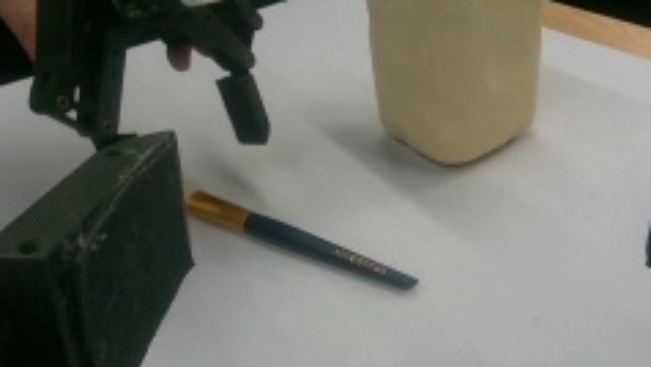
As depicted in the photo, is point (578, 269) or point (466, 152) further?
point (466, 152)

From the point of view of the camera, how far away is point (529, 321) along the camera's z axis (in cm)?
25.6

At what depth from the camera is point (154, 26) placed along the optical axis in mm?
291

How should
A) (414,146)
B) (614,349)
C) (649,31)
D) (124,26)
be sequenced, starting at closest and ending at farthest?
1. (614,349)
2. (124,26)
3. (414,146)
4. (649,31)

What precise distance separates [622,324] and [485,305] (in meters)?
0.059

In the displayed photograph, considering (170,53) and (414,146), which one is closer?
(170,53)

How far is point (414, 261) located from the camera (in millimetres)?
299

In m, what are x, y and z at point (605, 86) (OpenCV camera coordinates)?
(0.205, -0.071, 0.418)

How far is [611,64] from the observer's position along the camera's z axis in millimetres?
444

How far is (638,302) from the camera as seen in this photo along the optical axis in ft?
0.834

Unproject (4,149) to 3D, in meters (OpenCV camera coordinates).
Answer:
(-0.239, -0.026, 0.466)

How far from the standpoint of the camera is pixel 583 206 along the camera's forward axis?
31.3 cm

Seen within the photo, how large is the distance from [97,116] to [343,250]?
0.130m

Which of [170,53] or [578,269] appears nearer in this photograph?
[578,269]

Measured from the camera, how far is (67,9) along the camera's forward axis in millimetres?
253

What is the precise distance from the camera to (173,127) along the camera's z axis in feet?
1.500

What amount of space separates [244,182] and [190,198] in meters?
0.040

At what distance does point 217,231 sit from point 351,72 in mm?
209

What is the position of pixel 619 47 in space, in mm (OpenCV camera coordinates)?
(259, -119, 501)

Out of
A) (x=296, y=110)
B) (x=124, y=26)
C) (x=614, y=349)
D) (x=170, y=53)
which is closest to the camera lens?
(x=614, y=349)

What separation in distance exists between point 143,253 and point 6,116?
48.8 cm

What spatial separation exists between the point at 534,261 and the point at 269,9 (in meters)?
0.456

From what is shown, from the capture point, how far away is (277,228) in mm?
319
